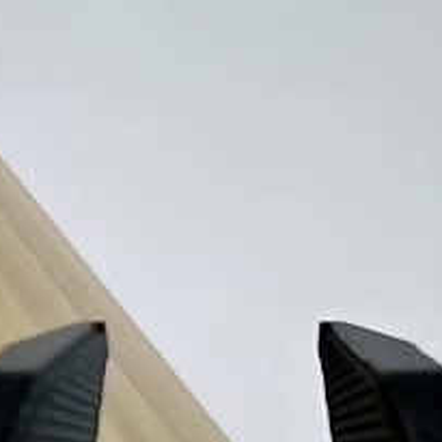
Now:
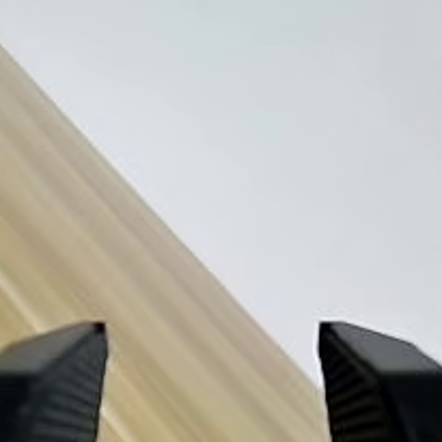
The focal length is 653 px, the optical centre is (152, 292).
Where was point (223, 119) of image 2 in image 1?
[187, 225]
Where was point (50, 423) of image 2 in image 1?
on the gripper
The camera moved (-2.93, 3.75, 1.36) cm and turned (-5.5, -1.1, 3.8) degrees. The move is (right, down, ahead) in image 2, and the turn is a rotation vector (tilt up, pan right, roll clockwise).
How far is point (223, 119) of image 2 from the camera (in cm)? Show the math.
In image 1: (187, 225)
Lens distortion: small
Corrected for the turn = (187, 225) rotated by (5.5, 1.1, -3.8) degrees = (194, 158)
Disparity in y = 158 - 119 = 39 px
Pixels from centre = 158 - 292 = -134 px
Depth = (focal length * move down - pixels from centre * move ahead) / disparity = (653 * 3.75 - (-134) * 1.36) / 39 = (2448.75 - (-182.24)) / 39 = 2630.99 / 39 = 67.5 cm
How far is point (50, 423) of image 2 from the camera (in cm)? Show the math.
In image 1: it moves with the camera, so can't triangulate
Estimated depth ~ 7.3 cm
